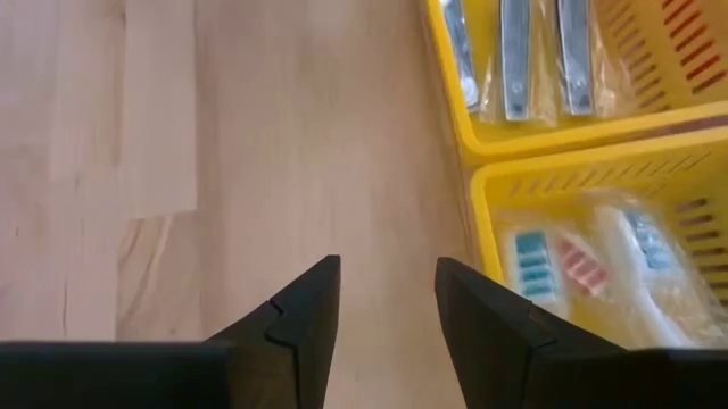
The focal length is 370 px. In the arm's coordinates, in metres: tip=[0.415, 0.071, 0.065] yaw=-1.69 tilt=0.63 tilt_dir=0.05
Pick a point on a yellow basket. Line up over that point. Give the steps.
Yellow basket: pixel (666, 34)
Going straight down, the gripper lands at: (401, 284)
Offset right in the image ≈ 0.121 m
Offset up in the image ≈ 0.107 m
Image right, in the arm's axes = (cos(yaw), sin(yaw)) = (cos(-1.69), sin(-1.69)) = (-0.119, -0.993)
Image up, in the arm's axes = (-sin(yaw), cos(yaw)) = (0.993, -0.119)
Move = offset right × image right + offset up × image up = 0.121 × (-0.119, -0.993) + 0.107 × (0.993, -0.119) = (0.092, -0.133) m
New position = tip + move = (0.415, 0.071) + (0.092, -0.133) = (0.507, -0.062) m
Length of the move = √(0.092² + (-0.133)²) = 0.162 m
Lined up before the move (within 0.02 m)? 0.162 ≥ 0.02, so no
